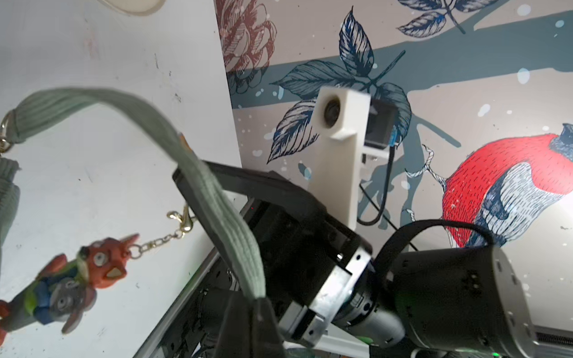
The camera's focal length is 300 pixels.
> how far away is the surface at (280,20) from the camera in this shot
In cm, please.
62.8 centimeters
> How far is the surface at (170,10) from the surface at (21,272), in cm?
38.7 centimeters
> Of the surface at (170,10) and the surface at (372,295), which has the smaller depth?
the surface at (372,295)
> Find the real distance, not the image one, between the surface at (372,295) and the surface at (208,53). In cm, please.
49.8 centimeters
